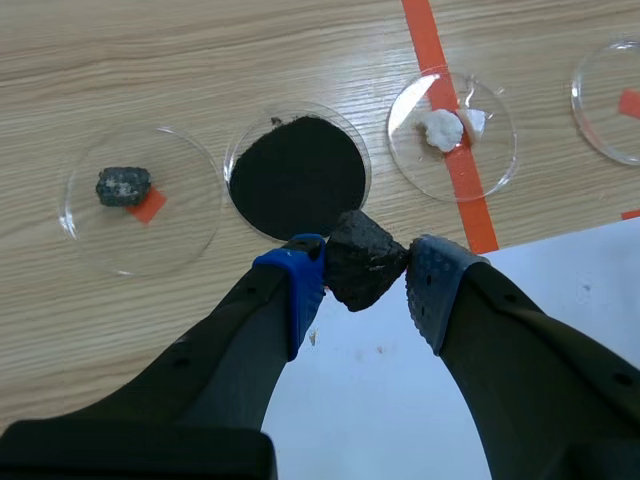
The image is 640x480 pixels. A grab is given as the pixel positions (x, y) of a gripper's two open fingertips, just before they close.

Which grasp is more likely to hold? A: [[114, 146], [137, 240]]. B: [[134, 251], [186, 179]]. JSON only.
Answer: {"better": "A", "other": "misses"}

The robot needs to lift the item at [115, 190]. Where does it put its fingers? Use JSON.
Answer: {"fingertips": [[99, 224], [159, 158]]}

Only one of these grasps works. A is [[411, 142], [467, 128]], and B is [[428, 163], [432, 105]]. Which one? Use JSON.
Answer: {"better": "B", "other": "blocked"}

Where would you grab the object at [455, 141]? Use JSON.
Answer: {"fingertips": [[411, 106], [464, 160]]}

